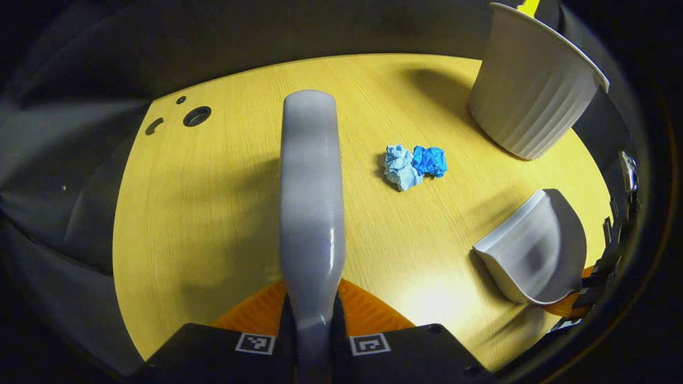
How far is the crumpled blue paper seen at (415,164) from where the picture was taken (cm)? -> approximately 23.6 centimeters
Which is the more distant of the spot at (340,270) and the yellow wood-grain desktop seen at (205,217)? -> the yellow wood-grain desktop seen at (205,217)
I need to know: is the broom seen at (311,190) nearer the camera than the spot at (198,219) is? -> yes
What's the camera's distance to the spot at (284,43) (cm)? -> approximately 31.5 centimeters
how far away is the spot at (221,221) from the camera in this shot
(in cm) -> approximately 20.6 centimeters
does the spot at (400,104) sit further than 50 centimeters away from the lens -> no
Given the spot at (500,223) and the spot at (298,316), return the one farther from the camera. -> the spot at (500,223)
